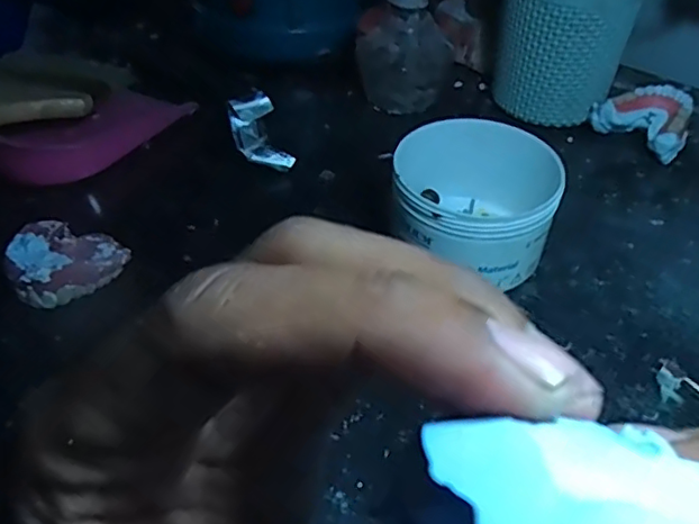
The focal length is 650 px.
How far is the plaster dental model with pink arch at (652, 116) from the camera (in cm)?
47.6
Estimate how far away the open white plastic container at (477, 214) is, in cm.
38.0
